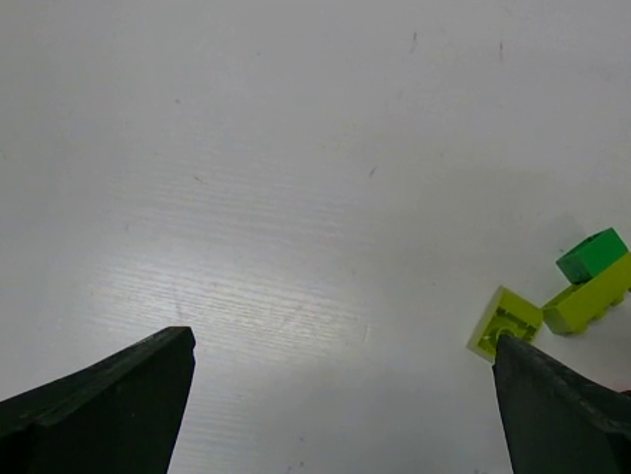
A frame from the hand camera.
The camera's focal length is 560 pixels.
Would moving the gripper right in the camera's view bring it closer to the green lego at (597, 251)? yes
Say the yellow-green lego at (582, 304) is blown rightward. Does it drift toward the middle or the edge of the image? the edge
